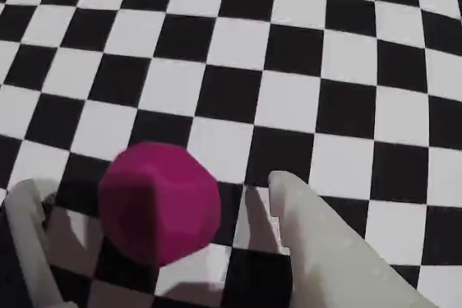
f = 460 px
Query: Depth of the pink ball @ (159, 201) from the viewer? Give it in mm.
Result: Approximately 106 mm
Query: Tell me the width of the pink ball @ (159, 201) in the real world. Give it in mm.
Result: Approximately 32 mm
